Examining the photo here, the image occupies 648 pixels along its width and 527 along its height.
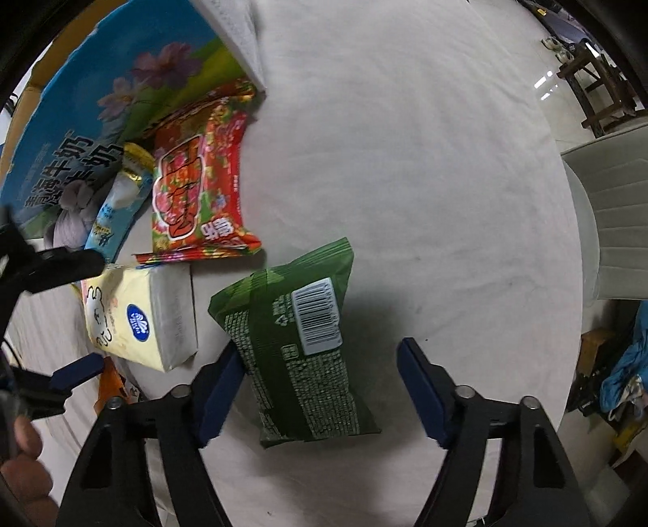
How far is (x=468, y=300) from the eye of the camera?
19.3 centimetres

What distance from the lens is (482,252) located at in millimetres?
188

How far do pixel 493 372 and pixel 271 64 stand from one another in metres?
0.38

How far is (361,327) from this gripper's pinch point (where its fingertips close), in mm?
80

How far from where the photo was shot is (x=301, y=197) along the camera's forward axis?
0.20m

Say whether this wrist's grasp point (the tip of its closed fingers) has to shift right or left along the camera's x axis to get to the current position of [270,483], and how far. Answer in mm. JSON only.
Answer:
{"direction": "left", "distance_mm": 72}

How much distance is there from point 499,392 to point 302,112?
1.112ft

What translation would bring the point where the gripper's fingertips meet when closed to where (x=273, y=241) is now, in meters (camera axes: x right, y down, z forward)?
(-0.044, -0.063, 0.075)

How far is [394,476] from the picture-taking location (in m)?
0.21

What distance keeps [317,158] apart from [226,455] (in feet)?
1.17

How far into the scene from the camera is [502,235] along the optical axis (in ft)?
0.60

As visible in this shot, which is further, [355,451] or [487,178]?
[355,451]

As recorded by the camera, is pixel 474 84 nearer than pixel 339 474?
Yes

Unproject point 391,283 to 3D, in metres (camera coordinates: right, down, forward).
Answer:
(0.055, 0.008, 0.201)

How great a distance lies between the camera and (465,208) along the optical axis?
0.613 feet

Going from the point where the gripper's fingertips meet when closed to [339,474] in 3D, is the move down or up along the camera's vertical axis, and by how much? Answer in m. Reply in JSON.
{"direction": "down", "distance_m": 0.195}

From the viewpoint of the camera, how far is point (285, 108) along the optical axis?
7.65 inches

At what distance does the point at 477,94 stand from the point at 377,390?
0.30 metres

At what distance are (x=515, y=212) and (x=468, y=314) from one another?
0.10 meters

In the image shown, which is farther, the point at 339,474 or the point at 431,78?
the point at 339,474

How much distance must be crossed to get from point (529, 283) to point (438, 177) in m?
0.13

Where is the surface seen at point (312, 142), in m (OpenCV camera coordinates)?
(-0.011, -0.113, 0.197)

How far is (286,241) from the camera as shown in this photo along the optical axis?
0.20 meters

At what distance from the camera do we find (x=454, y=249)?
0.629 ft

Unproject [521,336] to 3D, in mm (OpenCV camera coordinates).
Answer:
(193, 62, 184)
